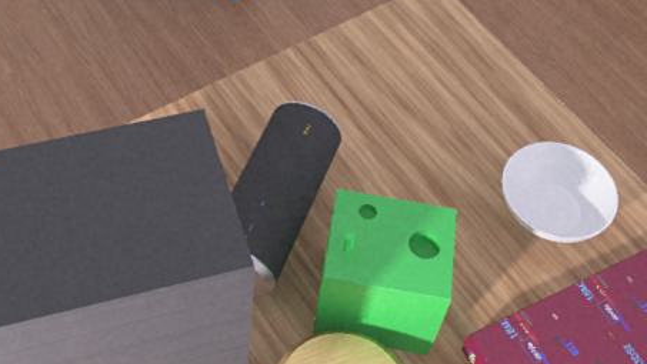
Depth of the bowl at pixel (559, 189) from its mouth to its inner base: 2.5 cm
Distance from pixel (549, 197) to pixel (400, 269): 17.8 cm
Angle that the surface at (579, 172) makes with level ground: 52°
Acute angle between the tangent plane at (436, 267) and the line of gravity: 90°
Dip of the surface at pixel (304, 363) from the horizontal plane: 0°
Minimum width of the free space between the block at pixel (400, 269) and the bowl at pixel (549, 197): 6.0 cm
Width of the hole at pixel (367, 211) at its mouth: 1.1 cm
